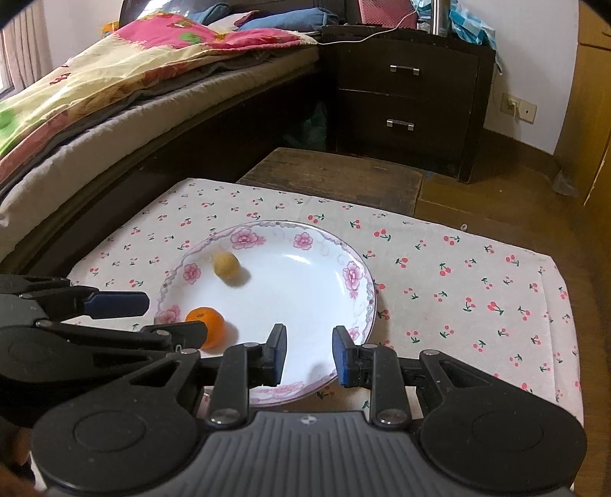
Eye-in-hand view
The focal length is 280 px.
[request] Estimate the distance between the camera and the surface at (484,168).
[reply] 96.3 cm
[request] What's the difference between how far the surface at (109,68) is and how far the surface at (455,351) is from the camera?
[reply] 10.4 cm
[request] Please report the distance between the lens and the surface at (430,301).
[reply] 25.2 cm
